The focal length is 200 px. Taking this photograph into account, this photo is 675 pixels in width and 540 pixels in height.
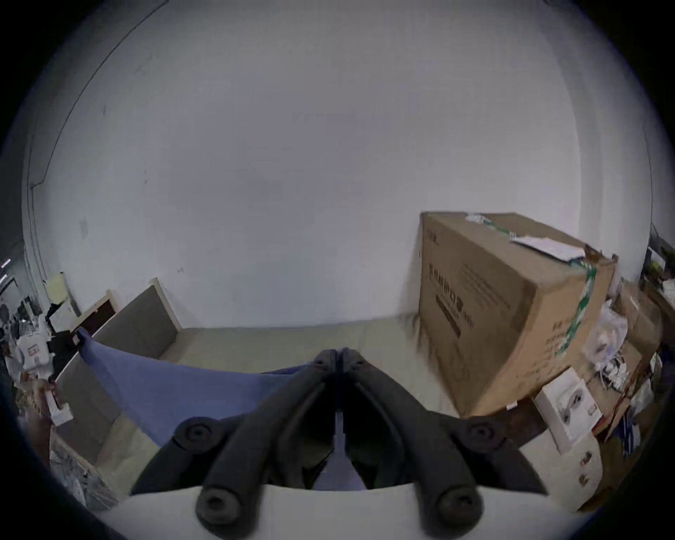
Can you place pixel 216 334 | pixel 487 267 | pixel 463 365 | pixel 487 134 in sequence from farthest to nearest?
1. pixel 216 334
2. pixel 487 134
3. pixel 463 365
4. pixel 487 267

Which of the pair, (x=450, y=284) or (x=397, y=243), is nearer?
(x=450, y=284)

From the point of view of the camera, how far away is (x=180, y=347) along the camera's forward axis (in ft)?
2.908

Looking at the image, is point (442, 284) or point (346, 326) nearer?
point (442, 284)

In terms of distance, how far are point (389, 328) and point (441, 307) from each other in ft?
0.960

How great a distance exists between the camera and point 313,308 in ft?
3.188

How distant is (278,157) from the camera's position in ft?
2.239

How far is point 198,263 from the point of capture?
882 millimetres

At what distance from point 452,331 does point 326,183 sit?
70.8cm

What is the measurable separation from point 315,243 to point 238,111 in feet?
2.212

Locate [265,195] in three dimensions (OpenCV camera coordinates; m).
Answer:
(-0.296, -0.305, 0.749)

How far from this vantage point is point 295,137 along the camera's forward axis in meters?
0.648

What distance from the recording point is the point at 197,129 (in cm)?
59.9

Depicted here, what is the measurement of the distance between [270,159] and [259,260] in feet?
1.459

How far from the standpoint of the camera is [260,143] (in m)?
0.654

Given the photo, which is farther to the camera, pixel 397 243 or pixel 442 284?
pixel 397 243

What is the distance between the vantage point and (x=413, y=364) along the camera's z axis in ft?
2.240

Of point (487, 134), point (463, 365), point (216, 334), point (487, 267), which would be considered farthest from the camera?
point (216, 334)

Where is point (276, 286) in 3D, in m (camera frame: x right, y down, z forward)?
(-0.291, 0.076, 0.925)

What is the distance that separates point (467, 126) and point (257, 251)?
1089mm

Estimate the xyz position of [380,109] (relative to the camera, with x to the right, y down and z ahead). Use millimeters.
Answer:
(165, -615, 592)

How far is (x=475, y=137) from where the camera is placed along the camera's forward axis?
0.599 meters

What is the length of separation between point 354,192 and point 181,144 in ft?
2.817
